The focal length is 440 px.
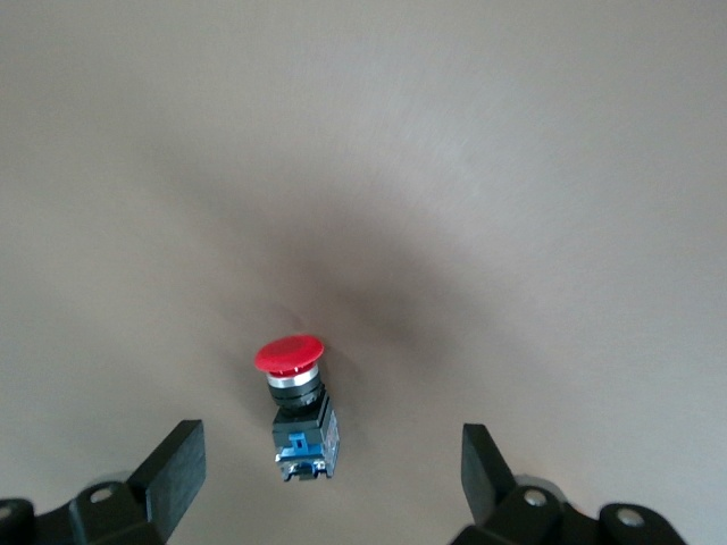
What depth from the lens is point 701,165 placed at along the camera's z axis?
0.755ft

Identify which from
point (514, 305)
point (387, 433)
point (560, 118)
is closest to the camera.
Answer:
point (560, 118)

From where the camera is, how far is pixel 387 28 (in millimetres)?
230

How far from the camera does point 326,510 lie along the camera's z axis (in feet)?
0.944

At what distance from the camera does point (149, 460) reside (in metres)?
0.122

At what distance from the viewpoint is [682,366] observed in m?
0.251

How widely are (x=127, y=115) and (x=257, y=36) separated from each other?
87 mm

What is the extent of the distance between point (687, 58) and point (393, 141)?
0.505 feet

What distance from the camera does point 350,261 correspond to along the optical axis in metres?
0.255

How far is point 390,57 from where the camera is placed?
0.232 metres

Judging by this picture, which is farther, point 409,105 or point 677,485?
point 677,485

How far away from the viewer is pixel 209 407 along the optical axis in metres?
0.280

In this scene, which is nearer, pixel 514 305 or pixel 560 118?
pixel 560 118

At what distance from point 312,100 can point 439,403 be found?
19.1 centimetres

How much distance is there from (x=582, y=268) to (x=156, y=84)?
0.853 feet

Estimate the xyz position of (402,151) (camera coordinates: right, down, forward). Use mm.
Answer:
(20, -67, 241)

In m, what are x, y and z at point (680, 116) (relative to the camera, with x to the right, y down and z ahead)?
(0.164, -0.082, 0.227)
